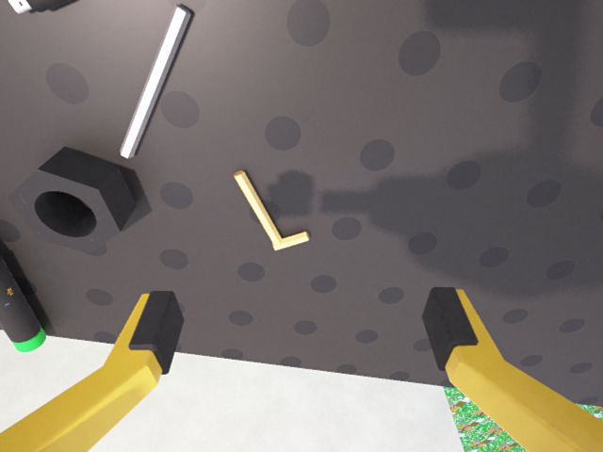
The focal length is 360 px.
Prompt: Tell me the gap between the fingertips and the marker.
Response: 19.8 centimeters

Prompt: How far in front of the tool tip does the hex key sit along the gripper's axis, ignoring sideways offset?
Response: 7.6 centimeters

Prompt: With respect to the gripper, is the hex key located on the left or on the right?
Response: Left

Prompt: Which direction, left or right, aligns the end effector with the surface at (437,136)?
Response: Right

